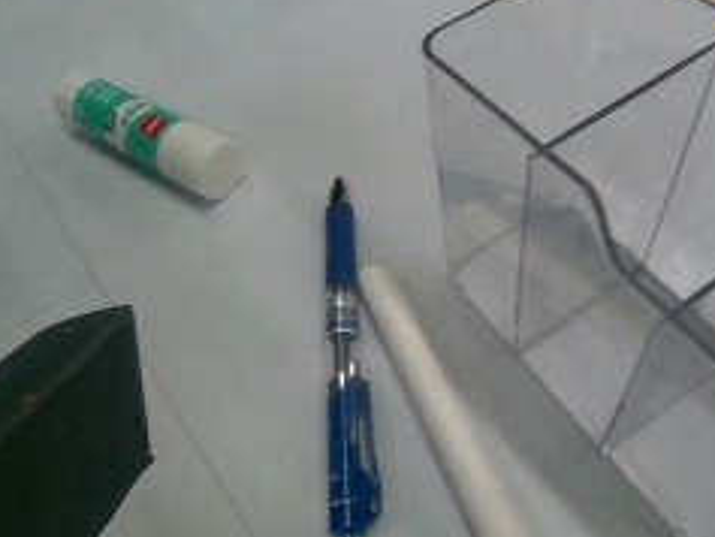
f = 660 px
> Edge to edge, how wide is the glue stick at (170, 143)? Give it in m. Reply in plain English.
Something like 0.02 m.
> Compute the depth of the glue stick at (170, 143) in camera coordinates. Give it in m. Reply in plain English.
It's roughly 0.26 m from the lens.
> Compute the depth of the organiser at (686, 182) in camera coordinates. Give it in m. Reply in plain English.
0.19 m from the camera.
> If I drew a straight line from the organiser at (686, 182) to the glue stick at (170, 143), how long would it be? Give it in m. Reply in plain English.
Estimated: 0.19 m.
